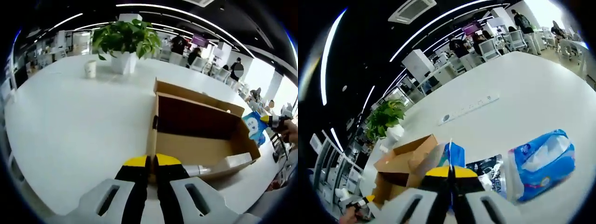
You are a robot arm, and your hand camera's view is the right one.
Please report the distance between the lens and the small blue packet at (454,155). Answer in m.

0.128 meters

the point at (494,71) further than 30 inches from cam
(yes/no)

no

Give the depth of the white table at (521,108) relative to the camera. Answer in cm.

23.8 centimeters

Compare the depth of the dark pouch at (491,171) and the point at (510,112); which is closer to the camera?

the dark pouch at (491,171)

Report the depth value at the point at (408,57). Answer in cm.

430.3 centimeters

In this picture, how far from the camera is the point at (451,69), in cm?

306.5 centimeters

